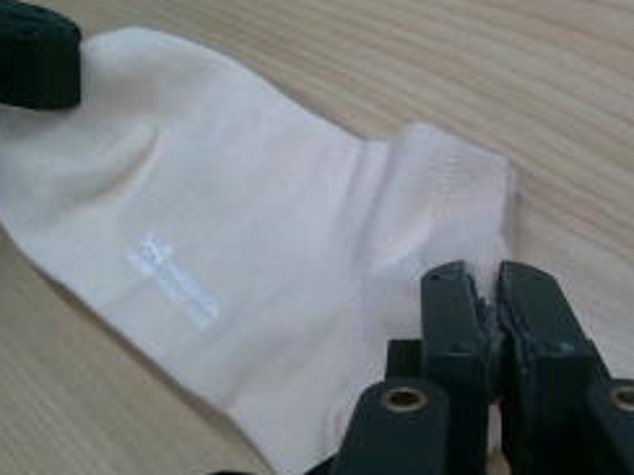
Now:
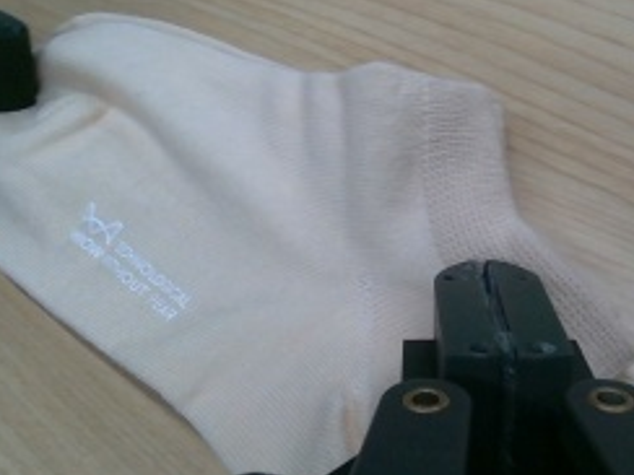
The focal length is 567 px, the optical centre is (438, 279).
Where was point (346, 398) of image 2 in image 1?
hidden
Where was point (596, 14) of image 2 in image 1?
[613, 95]
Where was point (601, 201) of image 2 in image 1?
[609, 260]
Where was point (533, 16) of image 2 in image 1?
[559, 93]
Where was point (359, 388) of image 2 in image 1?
hidden
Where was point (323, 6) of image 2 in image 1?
[375, 68]
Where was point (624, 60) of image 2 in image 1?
out of view
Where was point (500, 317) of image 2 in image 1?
on the gripper
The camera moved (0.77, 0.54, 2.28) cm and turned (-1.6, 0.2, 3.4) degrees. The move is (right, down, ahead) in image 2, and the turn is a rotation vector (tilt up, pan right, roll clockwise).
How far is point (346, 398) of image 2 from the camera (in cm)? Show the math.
Same point in image 1: hidden, so can't triangulate
Depth ~ 9.7 cm
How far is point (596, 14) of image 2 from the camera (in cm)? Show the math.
Same point in image 1: (613, 95)
Lens distortion: small
Corrected for the turn = (613, 95) rotated by (1.6, -0.2, -3.4) degrees = (601, 67)
Parallax in y = 67 - 14 = 53 px
Pixels from centre = 67 - 279 = -212 px
Depth = (focal length * move down - pixels from centre * move ahead) / parallax = (567 * 0.54 - (-212) * 2.28) / 53 = (306.18 - (-483.36)) / 53 = 789.54 / 53 = 14.9 cm
